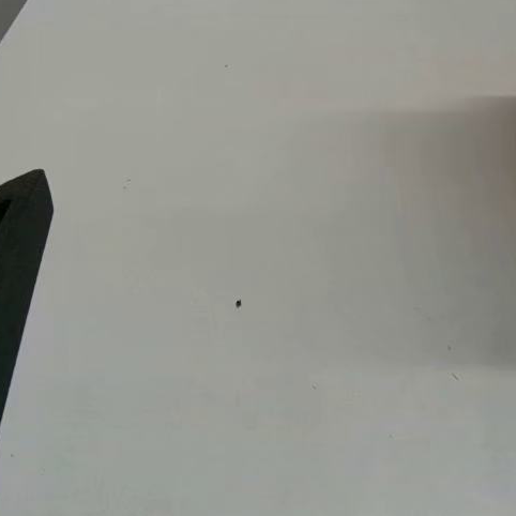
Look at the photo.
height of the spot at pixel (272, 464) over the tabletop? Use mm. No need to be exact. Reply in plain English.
Relative to the tabletop, the height of the spot at pixel (272, 464) is 0 mm.

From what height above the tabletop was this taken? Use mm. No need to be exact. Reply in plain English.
The lens's height over the tabletop is 289 mm.

